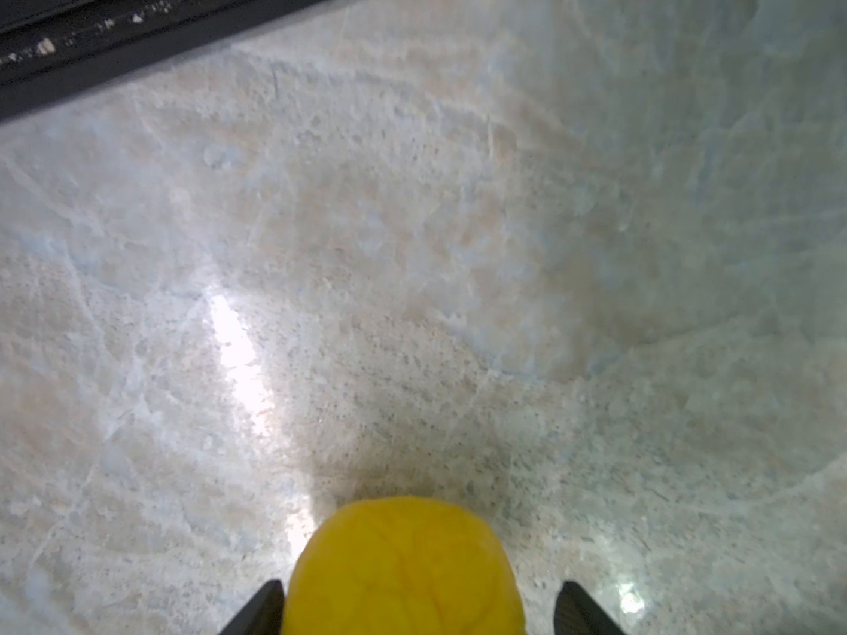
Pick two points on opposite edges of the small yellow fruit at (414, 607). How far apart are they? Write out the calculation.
Physical size ≈ 4.6 cm
Edges: (285, 607), (521, 607)
Size in the image = 521 − 285 = 236 px
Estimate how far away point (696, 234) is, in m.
0.096
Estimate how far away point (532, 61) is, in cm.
8.9
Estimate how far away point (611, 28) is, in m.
0.088
